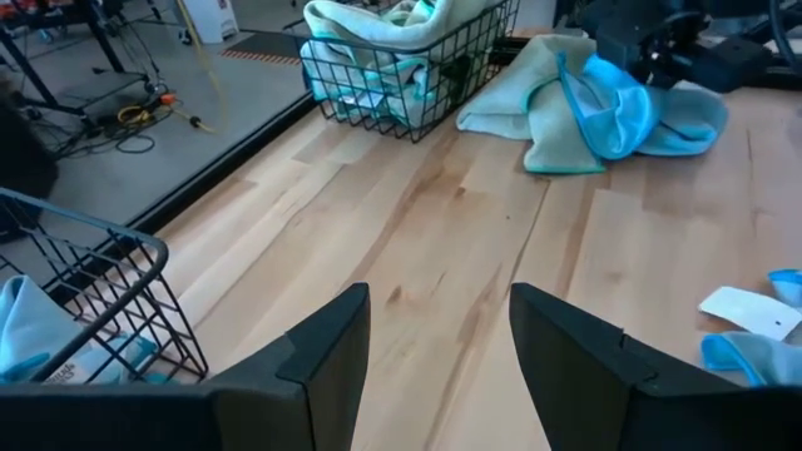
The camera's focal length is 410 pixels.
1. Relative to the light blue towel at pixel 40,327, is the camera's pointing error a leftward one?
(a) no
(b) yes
a
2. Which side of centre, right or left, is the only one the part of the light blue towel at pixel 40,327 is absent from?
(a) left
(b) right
b
